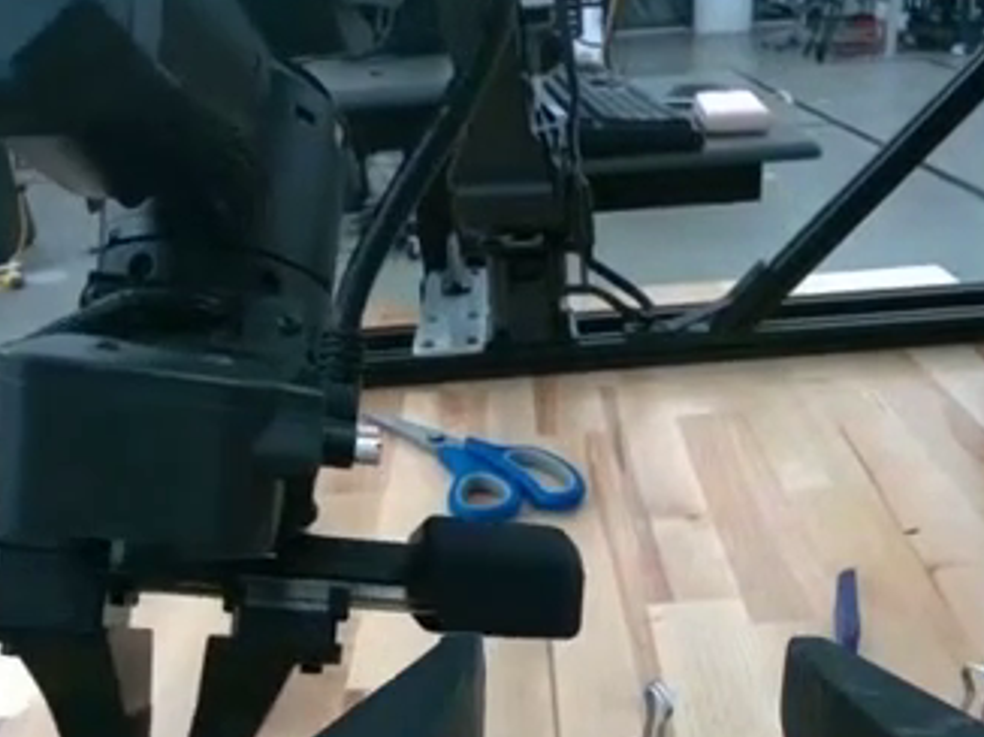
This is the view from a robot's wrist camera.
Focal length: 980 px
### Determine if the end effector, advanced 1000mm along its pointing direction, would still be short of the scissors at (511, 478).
no

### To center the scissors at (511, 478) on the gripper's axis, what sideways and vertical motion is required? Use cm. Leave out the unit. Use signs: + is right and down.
(-3.2, 11.5)

